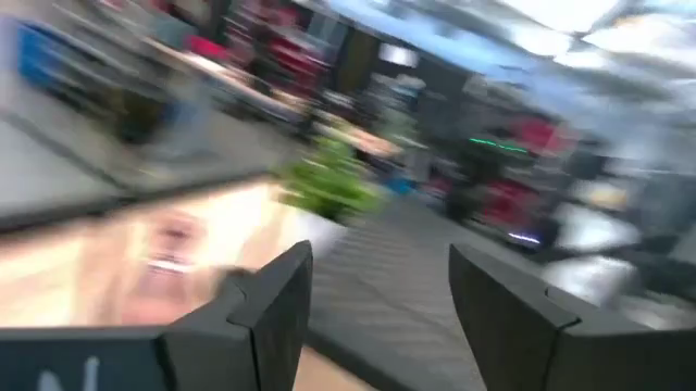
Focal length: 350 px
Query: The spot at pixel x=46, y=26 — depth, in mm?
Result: approx. 2664 mm
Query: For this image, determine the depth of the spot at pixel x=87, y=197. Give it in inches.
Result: approx. 14.6 in
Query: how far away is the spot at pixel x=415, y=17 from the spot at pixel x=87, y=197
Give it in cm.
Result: approx. 317.7 cm
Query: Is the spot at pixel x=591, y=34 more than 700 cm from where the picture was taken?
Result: no
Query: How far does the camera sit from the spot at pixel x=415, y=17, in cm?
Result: approx. 301.0 cm
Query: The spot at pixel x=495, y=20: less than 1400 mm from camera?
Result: no
